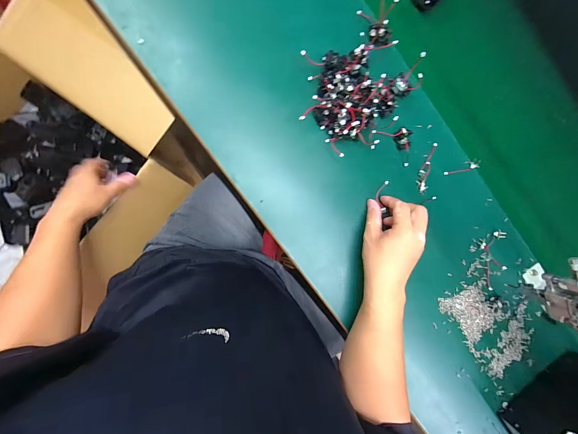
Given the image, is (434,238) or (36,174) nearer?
(434,238)

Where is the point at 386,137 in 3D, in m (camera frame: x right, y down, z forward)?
(0.161, -0.131, 0.431)

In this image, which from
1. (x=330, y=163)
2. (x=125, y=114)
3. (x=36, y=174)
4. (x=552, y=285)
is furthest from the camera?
(x=36, y=174)

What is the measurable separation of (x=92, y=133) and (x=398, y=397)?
812 millimetres

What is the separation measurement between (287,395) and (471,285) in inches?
15.38

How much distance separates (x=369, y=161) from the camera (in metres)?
0.425

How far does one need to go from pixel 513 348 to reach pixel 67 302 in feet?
2.414

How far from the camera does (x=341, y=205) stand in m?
0.436

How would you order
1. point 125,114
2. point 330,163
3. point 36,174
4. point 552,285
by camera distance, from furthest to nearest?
1. point 36,174
2. point 125,114
3. point 330,163
4. point 552,285

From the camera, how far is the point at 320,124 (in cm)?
41.6

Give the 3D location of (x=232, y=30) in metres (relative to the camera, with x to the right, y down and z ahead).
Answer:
(-0.090, -0.296, 0.414)

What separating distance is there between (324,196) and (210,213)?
0.237 meters

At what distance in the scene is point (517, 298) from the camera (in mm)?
461

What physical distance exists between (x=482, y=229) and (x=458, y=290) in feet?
0.379

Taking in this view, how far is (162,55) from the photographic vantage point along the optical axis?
1.296 feet

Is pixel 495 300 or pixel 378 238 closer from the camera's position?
pixel 378 238

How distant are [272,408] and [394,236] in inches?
10.15

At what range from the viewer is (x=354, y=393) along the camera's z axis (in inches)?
15.00

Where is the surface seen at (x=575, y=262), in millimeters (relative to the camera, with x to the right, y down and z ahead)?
(300, 48, 273)

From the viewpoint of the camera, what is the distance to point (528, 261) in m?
0.468

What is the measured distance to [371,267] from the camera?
1.263 feet

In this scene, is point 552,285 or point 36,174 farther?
point 36,174

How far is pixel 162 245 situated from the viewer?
50.1cm
